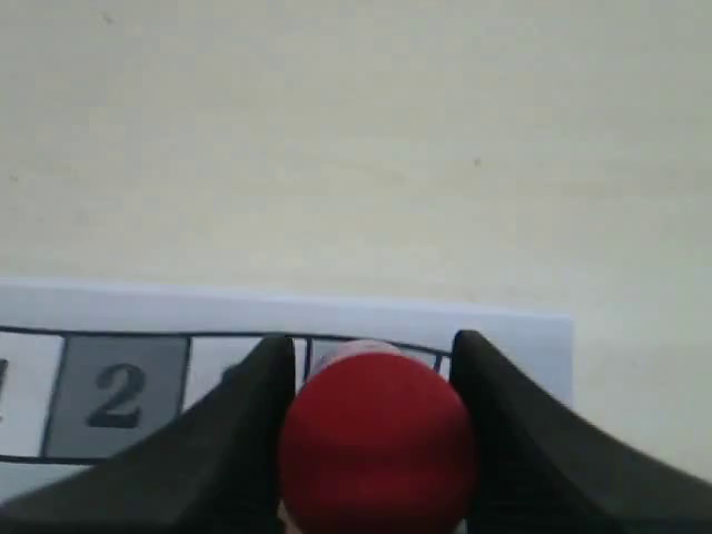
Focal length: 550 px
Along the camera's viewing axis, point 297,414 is 0.096 m out.
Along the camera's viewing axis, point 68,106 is 0.239 m out.
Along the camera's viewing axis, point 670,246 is 0.230 m out.
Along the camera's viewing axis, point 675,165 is 0.241 m out.
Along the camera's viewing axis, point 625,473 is 0.064 m out.
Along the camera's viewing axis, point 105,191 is 0.228 m out.
